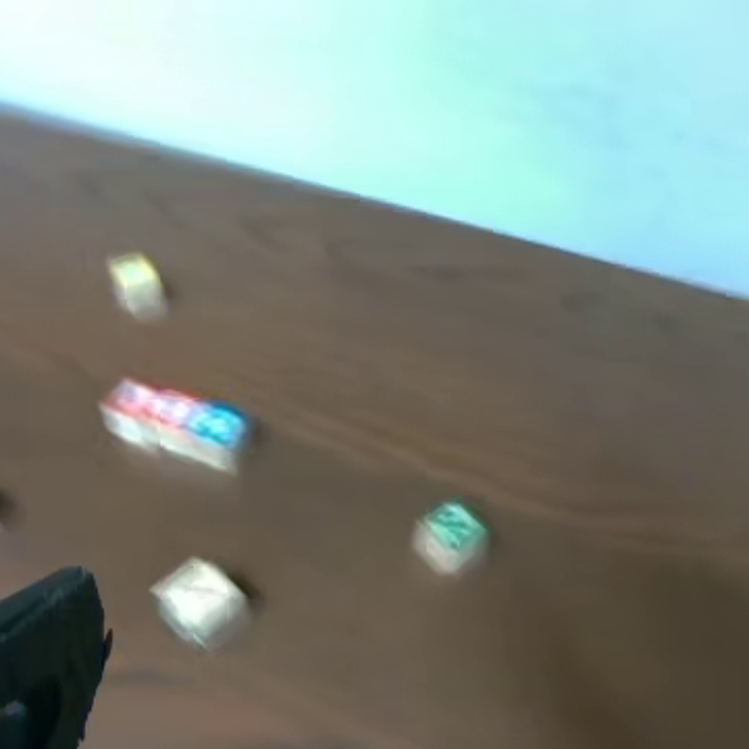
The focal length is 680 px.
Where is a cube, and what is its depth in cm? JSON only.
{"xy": [452, 531], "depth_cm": 42.9}
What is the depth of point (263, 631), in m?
0.400
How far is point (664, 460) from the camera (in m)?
0.530
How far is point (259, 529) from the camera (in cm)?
44.9
